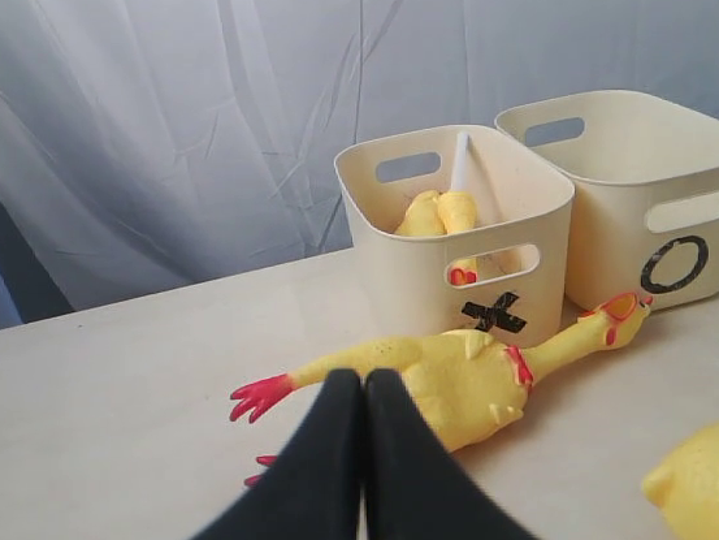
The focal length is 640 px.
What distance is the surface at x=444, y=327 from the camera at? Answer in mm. 534mm
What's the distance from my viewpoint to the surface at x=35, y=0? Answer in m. 0.743m
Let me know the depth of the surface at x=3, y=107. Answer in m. 0.833m
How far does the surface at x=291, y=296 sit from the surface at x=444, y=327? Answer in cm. 23.5cm
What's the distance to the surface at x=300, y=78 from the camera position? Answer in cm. 81.6cm
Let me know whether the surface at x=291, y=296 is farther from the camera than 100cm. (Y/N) N
